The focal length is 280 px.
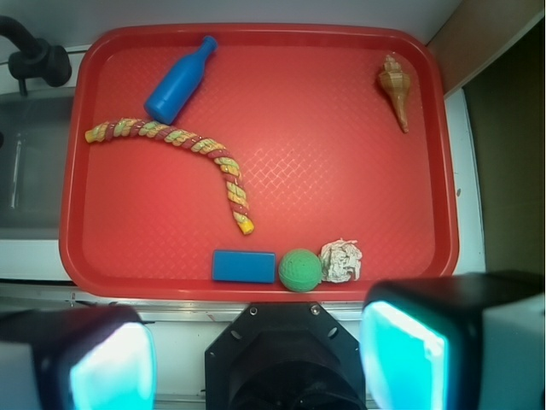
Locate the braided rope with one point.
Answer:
[189, 140]

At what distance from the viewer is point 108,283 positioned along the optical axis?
0.304 m

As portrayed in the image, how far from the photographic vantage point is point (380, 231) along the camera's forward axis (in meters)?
0.324

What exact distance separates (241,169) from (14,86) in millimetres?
335

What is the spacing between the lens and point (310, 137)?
0.336 meters

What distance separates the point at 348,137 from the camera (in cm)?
33.8

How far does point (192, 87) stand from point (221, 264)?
205 mm

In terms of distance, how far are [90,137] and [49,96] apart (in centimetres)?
10.0

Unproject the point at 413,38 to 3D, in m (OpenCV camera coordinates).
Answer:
(0.207, -0.230, 0.357)

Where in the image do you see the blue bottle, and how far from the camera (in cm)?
(178, 80), 31.3 cm

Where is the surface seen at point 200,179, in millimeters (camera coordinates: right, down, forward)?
(-68, -34, 326)

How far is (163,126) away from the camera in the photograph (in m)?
0.318

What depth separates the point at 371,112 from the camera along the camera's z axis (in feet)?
1.125

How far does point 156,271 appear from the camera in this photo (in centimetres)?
31.5

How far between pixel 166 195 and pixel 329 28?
28.8 centimetres

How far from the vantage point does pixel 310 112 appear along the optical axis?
1.114 feet
